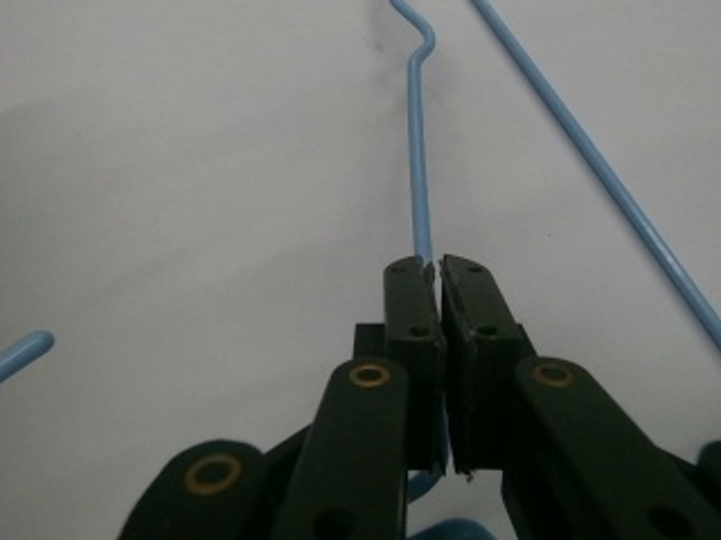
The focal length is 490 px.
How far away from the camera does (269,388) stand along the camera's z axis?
14.4cm

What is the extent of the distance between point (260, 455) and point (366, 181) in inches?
4.80

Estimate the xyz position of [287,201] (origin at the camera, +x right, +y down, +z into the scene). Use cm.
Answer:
(-2.5, -2.3, 16.8)

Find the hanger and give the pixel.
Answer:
(420, 158)

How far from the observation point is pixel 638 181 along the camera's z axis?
0.159 m

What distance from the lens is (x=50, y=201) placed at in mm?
177

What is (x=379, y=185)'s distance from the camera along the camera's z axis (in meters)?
0.167

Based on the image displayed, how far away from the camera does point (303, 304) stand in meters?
0.153

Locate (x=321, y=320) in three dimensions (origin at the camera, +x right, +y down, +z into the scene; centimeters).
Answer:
(-1.2, 1.6, 15.1)

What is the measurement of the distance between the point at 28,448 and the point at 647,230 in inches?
7.81

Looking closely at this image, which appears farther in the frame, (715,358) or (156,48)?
(156,48)

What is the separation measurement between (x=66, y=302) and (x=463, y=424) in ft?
0.458

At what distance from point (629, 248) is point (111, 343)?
0.165 m

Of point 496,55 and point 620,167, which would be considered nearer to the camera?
point 620,167

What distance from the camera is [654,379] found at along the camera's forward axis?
13.5cm

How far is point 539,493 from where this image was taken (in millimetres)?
65

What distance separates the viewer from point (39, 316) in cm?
16.0

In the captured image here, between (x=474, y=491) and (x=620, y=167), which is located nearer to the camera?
(x=474, y=491)
